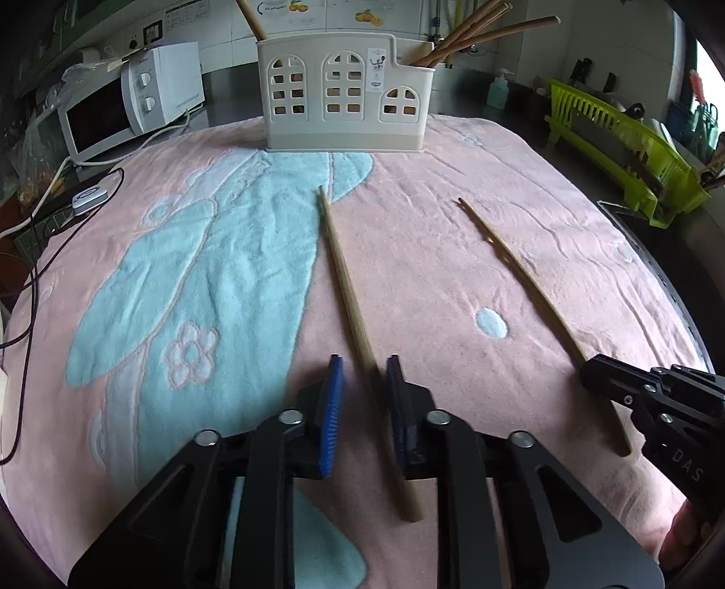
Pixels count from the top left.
> Please tell me the depth of the spot at pixel (265,438) as seen from the camera. Round it.
Roughly 7 centimeters.
> Please tell me the depth of the spot at pixel (547,140) as seen from the camera. Round it.
Roughly 55 centimeters.
> Please tell me the depth of the spot at pixel (601,291) as seen from the camera. Round it.
Roughly 17 centimeters.
> Please tell me the depth of the spot at pixel (421,165) as seen from the camera. Round it.
Roughly 28 centimeters.
> Please tell me the depth of the spot at pixel (482,248) as seen from the camera. Round it.
Roughly 19 centimeters.
> Please tell me the depth of the spot at pixel (131,296) as seen from the camera. Round it.
Roughly 15 centimeters.
> So how far away from us is the spot at pixel (186,347) in this picture? Round it.
Roughly 13 centimeters.
